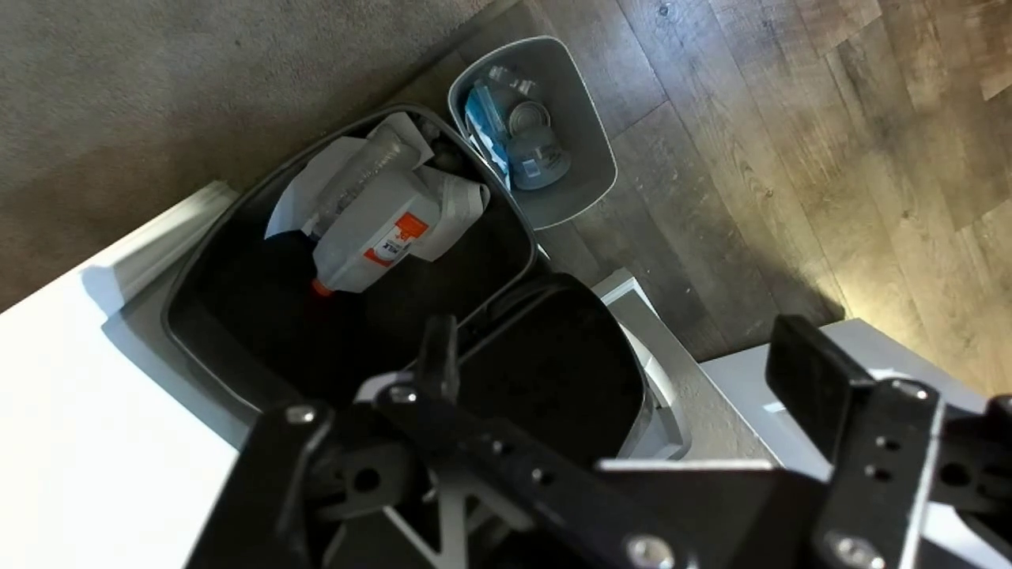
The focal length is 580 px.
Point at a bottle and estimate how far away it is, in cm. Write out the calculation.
Pixel: (388, 218)
Edges: (316, 291), (422, 182)
Size in the image = √((422 − 316)² + (291 − 182)²) = 152 px
Actual size ≈ 26.2 cm
Distance from the camera = focal length × actual size ÷ size in the image = 580 × 26.2 ÷ 152 = 100.0 cm
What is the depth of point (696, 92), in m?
1.218
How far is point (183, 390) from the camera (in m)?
0.695
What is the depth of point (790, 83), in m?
1.239
